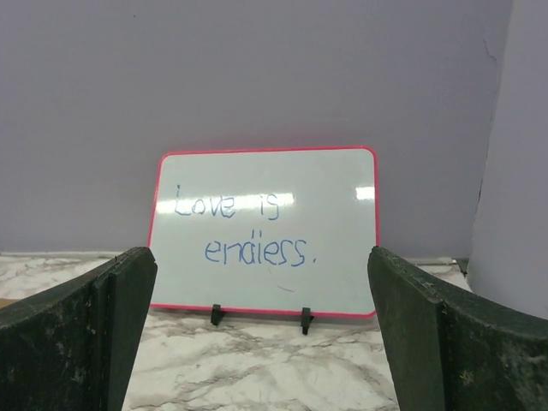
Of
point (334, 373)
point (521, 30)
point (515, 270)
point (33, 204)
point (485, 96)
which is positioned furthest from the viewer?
point (33, 204)

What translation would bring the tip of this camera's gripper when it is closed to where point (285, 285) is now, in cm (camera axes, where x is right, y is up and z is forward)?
(2.5, -11.5, 47.6)

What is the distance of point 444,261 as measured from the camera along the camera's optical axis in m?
0.783

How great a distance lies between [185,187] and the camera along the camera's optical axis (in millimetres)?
713

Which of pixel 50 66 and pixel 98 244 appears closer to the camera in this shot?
pixel 50 66

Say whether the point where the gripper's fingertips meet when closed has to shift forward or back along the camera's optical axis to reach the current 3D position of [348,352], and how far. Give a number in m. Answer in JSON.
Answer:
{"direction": "forward", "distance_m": 0.414}

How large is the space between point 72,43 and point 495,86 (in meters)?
0.766

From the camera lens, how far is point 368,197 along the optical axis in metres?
0.642

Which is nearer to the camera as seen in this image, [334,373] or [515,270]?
[334,373]

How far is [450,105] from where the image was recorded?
0.662 metres

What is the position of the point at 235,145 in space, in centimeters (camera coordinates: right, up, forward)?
(-7.7, 11.9, 73.8)

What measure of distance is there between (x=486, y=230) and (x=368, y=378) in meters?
0.380

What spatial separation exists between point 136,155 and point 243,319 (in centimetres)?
40.3

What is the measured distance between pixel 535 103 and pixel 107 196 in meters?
0.813

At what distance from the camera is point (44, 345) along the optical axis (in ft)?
0.254

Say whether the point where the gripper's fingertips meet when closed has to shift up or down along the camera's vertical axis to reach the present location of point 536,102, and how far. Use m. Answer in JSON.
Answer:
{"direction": "up", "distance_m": 0.169}

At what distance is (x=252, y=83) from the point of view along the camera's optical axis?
682 millimetres

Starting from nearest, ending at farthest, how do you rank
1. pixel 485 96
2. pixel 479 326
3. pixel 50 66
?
pixel 479 326, pixel 485 96, pixel 50 66

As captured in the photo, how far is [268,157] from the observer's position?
69.8cm

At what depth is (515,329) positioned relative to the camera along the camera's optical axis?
67 mm

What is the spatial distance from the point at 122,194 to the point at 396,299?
2.611 ft

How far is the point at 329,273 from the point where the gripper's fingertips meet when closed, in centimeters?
48.8

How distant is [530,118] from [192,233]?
0.577 m

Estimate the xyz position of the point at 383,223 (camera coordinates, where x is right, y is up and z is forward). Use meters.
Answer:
(0.228, -0.039, 0.777)

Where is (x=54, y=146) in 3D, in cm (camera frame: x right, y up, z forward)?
(-46.8, 12.5, 78.4)

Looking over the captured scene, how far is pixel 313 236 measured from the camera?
641mm

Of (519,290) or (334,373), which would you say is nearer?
(334,373)
